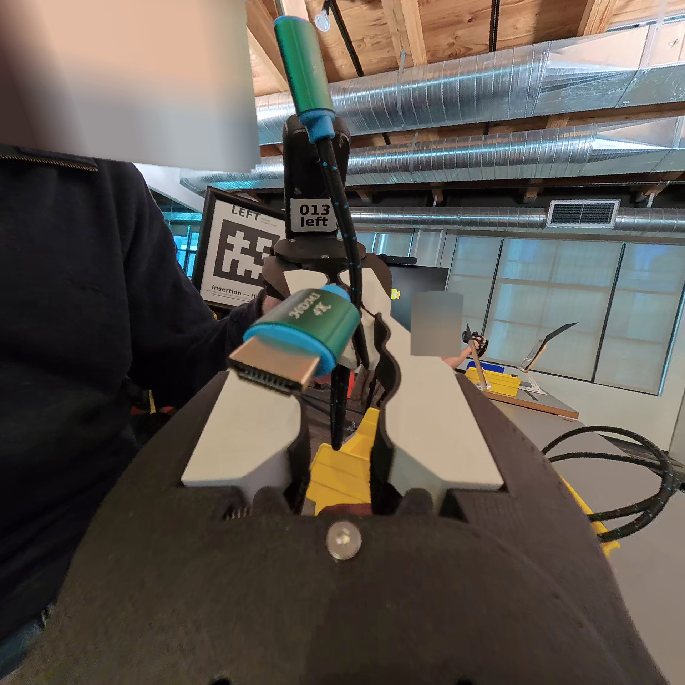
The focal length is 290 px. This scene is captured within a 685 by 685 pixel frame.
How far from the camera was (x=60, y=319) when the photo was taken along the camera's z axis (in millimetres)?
278

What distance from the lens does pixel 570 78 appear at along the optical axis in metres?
1.94

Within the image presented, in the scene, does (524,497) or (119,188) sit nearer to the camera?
(524,497)

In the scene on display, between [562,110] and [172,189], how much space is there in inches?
193.45

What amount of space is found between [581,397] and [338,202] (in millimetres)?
5392

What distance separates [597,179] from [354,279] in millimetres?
4617

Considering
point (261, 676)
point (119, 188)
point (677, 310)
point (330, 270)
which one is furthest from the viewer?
point (677, 310)

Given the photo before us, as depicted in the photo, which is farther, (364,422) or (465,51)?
(465,51)

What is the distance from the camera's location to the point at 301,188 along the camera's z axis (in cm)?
21.1

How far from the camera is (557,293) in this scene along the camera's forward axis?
438.6cm

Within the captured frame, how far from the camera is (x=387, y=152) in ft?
10.48

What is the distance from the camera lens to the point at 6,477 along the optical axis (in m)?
0.23

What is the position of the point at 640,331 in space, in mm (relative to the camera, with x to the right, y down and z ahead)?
(4130, -156, 3978)

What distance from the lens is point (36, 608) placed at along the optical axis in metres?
0.22

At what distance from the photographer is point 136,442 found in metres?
0.41

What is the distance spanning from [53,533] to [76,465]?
0.06 metres

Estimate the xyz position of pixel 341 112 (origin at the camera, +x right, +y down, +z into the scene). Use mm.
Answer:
(-5, -2147, 2688)

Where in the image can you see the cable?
(339, 404)
